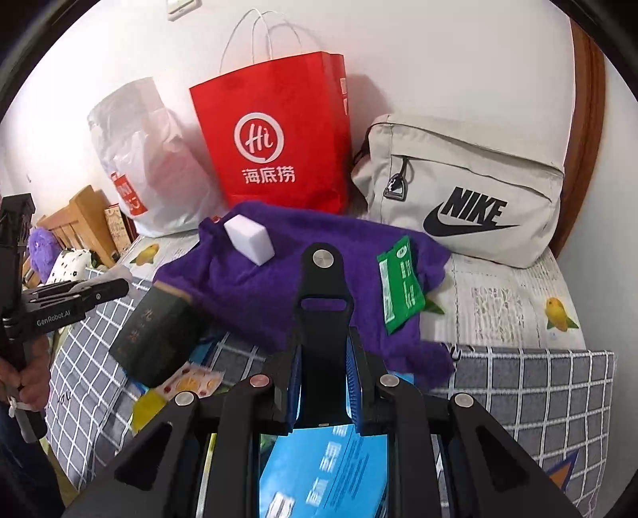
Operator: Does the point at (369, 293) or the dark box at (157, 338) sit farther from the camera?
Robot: The point at (369, 293).
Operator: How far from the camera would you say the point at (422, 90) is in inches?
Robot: Approximately 12.4 in.
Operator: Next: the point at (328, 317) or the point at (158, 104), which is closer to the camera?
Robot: The point at (328, 317).
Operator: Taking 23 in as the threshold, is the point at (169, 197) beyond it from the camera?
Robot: No.
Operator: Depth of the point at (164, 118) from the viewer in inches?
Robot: Approximately 11.9 in.
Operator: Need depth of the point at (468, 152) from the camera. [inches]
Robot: Approximately 10.3 in.
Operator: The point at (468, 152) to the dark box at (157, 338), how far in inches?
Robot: Approximately 17.4 in.
